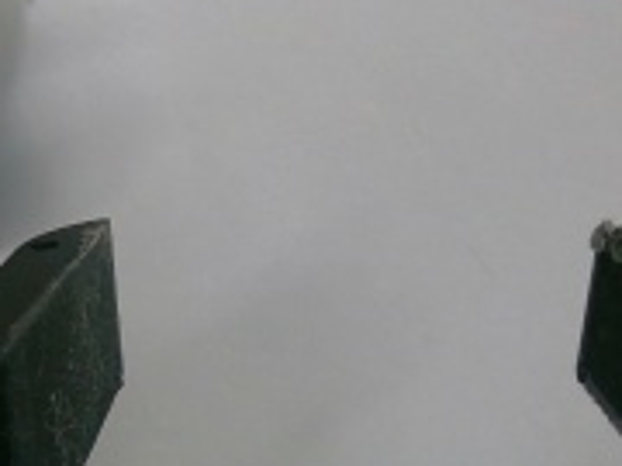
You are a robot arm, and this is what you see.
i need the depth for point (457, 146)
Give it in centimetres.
23.3 centimetres
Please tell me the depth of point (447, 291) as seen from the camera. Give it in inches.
8.0 inches
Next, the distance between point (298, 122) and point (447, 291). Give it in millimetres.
67 millimetres
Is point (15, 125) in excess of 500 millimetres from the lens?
no
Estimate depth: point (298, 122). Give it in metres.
0.226 metres
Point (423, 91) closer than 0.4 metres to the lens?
yes
